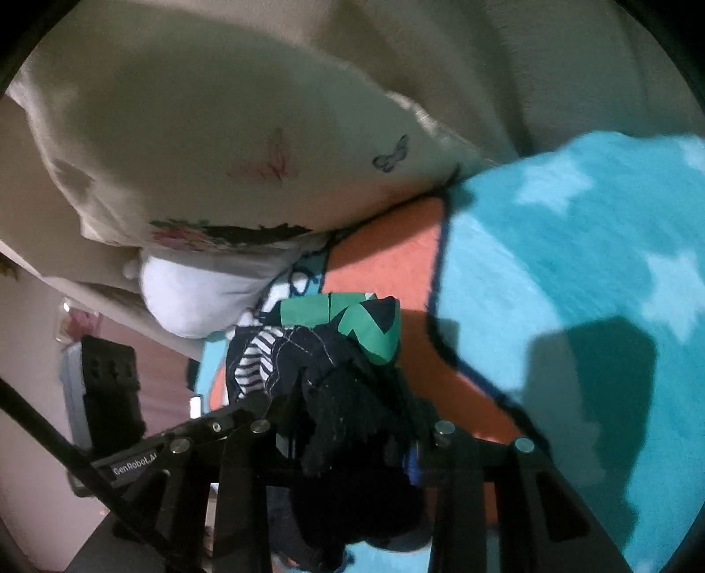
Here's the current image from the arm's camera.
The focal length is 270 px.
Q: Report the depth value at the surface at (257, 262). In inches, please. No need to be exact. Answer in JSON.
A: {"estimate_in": 13}
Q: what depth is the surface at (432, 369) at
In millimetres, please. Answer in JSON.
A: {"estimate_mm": 151}
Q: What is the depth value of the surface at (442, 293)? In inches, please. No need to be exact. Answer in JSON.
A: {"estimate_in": 6}
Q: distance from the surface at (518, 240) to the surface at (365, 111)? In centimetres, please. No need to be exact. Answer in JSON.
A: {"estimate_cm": 11}
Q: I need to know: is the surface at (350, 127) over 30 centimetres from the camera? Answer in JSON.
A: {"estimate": false}
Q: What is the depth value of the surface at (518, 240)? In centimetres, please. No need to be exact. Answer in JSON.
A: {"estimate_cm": 13}
